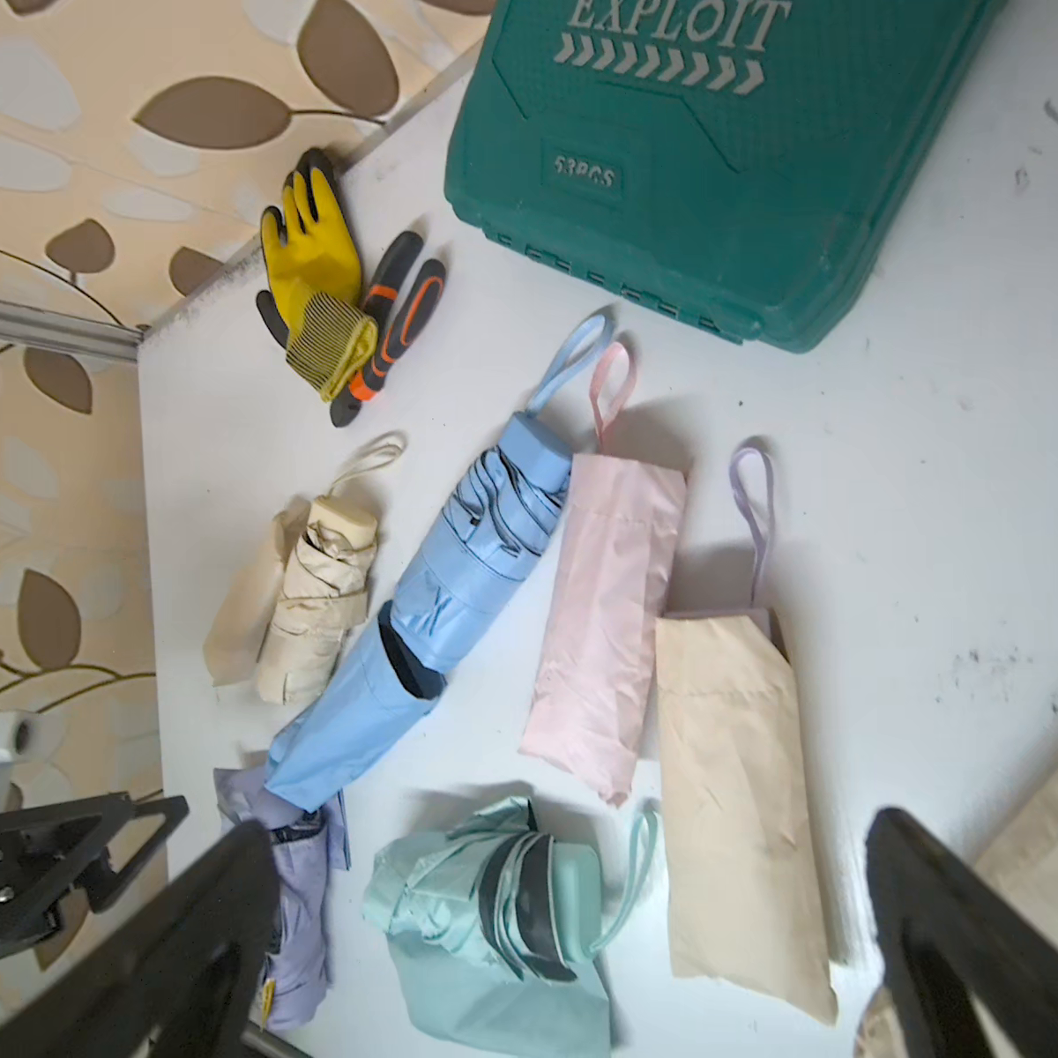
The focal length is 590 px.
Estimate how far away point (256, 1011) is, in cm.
52.3
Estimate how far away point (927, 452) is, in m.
0.26
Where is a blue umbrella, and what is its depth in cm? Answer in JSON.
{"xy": [495, 526], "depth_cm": 35.6}
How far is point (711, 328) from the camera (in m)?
0.28
